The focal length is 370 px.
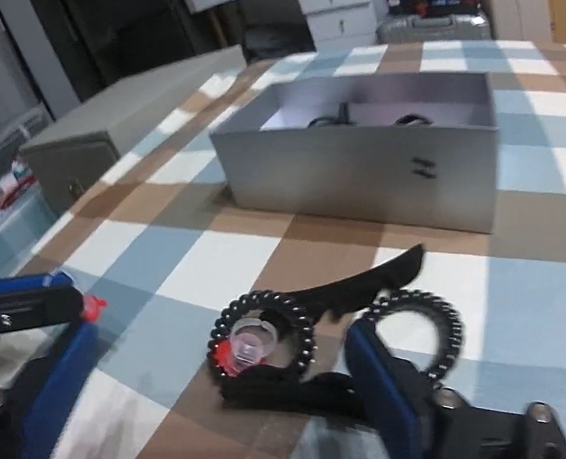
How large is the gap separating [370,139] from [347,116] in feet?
0.273

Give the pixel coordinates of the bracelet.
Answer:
(263, 336)

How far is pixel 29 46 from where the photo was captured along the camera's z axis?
7.352 feet

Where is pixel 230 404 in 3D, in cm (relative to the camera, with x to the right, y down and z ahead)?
(-2.1, 8.0, 15.1)

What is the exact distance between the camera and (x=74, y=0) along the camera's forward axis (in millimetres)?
1837

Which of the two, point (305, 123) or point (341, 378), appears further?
point (305, 123)

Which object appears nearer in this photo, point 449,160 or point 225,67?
point 449,160

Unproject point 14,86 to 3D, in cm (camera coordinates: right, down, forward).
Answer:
(-238.6, -132.6, 246.7)

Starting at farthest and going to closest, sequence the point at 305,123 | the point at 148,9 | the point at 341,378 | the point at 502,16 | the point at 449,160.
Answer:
the point at 148,9 > the point at 502,16 > the point at 305,123 > the point at 449,160 > the point at 341,378

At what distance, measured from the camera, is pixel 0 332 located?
11.5cm

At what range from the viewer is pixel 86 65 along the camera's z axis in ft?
7.417

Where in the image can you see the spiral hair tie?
(432, 333)

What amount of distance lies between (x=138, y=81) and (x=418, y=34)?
1071mm

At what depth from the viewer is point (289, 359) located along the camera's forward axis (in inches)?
6.47

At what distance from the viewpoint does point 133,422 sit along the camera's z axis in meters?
0.150

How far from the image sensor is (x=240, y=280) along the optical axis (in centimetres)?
21.5

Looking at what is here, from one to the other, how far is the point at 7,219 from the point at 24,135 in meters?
0.988

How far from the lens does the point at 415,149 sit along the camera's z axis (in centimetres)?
17.9

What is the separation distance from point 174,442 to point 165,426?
0.011 meters

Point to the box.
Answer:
[361,174]
